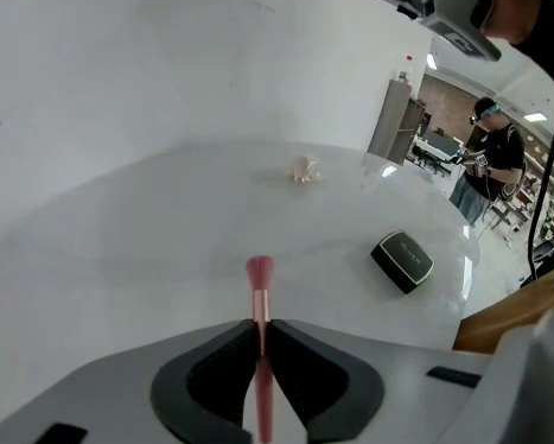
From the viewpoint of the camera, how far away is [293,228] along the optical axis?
222 mm

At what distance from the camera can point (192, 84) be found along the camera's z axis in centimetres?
29.7

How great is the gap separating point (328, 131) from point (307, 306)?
742mm

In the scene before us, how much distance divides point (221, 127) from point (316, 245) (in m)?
0.372

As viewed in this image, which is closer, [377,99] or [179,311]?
[179,311]

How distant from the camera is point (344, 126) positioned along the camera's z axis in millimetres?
768

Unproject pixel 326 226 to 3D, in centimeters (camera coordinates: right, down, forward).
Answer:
(6.5, 0.5, 23.2)

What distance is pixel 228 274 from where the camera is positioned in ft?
0.541

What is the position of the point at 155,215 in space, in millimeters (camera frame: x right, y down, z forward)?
(-162, -10, 212)

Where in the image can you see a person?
(491,154)

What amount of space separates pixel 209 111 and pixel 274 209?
0.300m

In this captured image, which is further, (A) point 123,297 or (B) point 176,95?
(B) point 176,95

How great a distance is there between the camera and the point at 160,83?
0.253 metres

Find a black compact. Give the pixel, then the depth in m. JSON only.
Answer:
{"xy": [402, 260], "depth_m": 0.176}

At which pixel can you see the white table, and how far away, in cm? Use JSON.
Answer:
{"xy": [123, 238], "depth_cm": 17.7}

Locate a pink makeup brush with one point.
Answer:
(261, 286)

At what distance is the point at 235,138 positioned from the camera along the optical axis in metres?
0.448

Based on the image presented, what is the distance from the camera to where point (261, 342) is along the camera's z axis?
0.092 metres

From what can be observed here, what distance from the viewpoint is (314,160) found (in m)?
0.301

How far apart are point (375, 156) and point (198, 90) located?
48.9cm

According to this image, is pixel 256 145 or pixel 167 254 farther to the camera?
pixel 256 145
